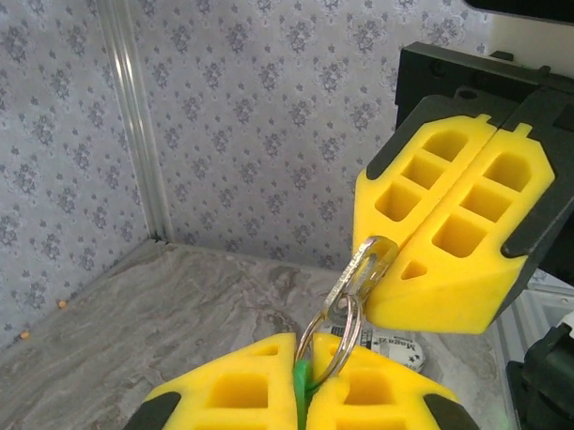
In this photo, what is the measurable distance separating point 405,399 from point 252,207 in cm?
76.4

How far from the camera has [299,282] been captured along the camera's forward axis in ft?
2.310

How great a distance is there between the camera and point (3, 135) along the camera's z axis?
1.847ft

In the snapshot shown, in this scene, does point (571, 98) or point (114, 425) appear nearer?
point (571, 98)

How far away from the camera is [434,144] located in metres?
0.111

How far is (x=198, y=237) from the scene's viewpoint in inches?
35.76

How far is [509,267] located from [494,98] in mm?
59

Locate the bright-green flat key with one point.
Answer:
[302,384]

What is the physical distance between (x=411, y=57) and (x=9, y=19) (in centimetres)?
65.7

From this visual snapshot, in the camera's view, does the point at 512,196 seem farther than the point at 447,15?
No

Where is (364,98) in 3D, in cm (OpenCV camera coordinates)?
(13.6, -20.3, 63.7)

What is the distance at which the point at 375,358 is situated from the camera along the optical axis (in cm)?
7.5

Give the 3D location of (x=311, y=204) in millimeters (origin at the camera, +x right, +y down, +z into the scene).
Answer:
(51, -22, 763)

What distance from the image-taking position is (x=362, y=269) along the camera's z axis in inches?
3.67

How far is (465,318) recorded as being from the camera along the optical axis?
0.324ft

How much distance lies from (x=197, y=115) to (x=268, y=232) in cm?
28.9

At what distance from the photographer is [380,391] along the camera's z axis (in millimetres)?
68

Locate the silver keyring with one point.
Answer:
(335, 342)

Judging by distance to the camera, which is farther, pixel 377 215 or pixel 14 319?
pixel 14 319
